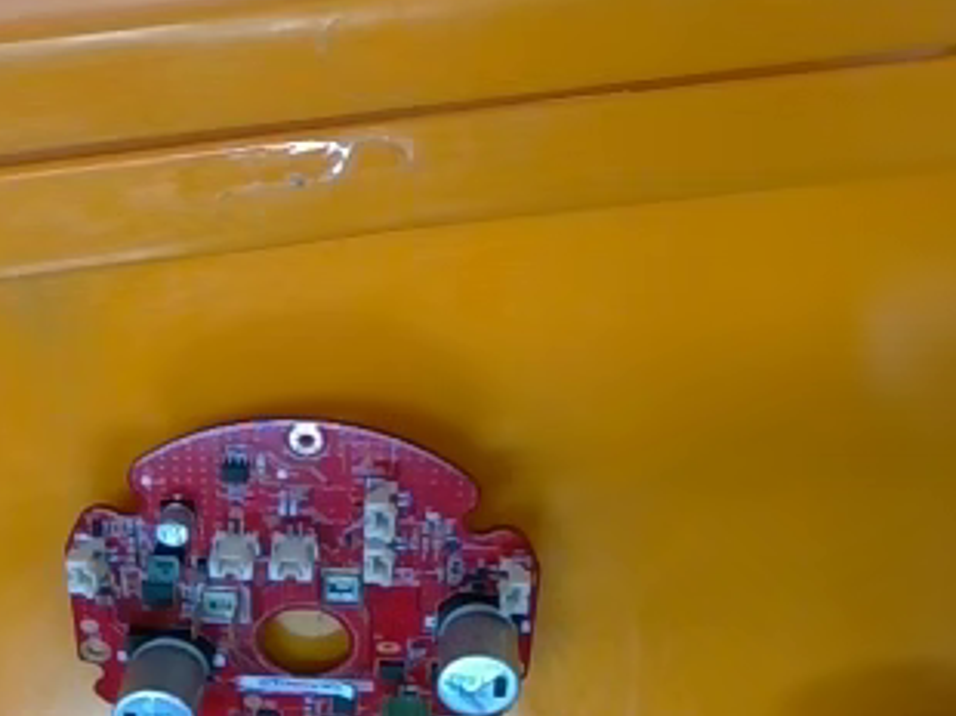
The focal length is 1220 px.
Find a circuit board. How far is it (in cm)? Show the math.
Position in the image: (239, 550)
Opposite edges: (72, 594), (535, 594)
Apparent size = 535 - 72 = 463 px
Real size: about 9.1 cm
Distance = focal length * real size / apparent size = 1220 * 9.1 / 463 = 24.0 cm
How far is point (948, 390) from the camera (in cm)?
24.4
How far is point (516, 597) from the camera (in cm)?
23.7
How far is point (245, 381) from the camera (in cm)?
23.5
